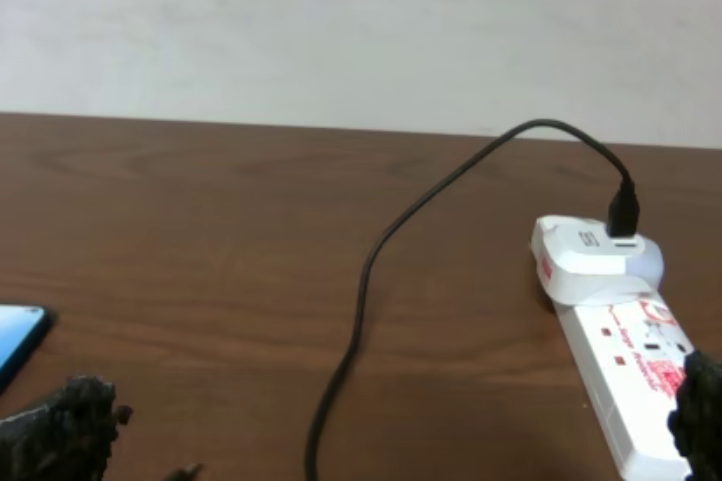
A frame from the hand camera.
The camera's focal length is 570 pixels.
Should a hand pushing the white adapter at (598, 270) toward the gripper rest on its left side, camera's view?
No.
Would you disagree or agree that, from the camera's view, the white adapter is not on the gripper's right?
Disagree.
